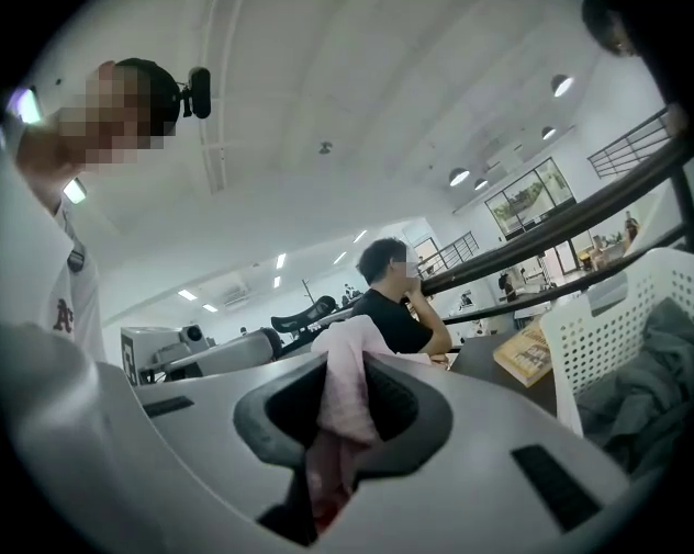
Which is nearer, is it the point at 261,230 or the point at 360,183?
the point at 261,230

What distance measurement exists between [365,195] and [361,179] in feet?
1.436

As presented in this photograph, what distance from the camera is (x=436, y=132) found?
2.725 m

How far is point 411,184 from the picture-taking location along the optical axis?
167.16 inches

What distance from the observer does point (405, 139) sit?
2909mm

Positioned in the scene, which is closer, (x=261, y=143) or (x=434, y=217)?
(x=261, y=143)

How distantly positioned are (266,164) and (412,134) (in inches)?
121.86

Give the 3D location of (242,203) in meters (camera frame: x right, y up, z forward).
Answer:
(-1.594, 1.106, 2.137)

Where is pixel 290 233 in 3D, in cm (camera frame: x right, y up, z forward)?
(-88.7, 68.5, 246.5)

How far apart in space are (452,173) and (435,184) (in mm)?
2431

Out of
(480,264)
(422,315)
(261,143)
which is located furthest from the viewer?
(261,143)

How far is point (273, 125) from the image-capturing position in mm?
1656

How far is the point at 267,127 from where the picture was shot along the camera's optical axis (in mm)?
1633

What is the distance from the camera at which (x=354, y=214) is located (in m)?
3.116

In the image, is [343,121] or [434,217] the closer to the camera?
[343,121]

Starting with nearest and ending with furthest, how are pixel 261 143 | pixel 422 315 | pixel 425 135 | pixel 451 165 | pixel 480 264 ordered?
pixel 480 264, pixel 422 315, pixel 261 143, pixel 425 135, pixel 451 165

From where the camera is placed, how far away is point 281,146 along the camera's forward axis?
2.037 m

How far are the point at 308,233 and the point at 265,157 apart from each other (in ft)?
4.614

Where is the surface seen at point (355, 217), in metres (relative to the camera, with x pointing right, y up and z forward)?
(0.161, 1.165, 3.122)

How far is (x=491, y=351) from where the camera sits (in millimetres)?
396

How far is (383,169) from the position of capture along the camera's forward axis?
3.697 meters

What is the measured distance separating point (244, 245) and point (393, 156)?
3756 mm

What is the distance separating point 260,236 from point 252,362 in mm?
2529
